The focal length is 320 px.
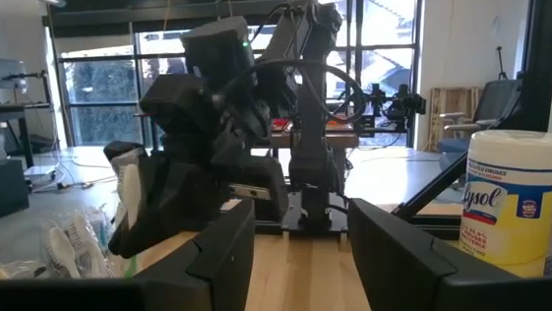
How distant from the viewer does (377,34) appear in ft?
14.778

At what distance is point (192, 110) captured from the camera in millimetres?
254

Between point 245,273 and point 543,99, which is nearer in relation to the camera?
point 245,273

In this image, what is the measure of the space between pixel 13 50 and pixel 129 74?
1530 millimetres

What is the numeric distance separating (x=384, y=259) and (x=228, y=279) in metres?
0.039

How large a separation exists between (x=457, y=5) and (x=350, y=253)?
4868 mm

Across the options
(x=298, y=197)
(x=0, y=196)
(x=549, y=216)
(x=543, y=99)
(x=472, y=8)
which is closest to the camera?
(x=549, y=216)

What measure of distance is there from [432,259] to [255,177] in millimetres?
187

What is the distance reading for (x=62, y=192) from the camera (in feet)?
11.996

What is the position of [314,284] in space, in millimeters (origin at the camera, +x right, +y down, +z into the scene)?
(56, 188, 465)

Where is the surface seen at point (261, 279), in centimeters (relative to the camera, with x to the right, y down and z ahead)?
(-2.2, 18.6, 48.3)

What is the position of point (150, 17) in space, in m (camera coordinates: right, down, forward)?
(-1.874, -2.056, 4.680)

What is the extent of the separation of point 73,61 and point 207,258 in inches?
236.57

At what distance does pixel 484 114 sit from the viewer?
2.914m

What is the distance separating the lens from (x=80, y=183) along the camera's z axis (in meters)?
3.886

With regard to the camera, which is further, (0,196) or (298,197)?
(0,196)

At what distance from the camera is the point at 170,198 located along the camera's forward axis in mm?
246

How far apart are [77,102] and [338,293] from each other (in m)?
5.750

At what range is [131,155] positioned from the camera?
0.905 ft

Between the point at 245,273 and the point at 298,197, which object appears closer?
the point at 245,273

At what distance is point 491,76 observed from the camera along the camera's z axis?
4.354 meters

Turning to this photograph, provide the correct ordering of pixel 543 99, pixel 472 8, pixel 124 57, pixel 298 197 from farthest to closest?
pixel 124 57 > pixel 472 8 > pixel 298 197 > pixel 543 99

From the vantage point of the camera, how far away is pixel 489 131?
0.432 metres
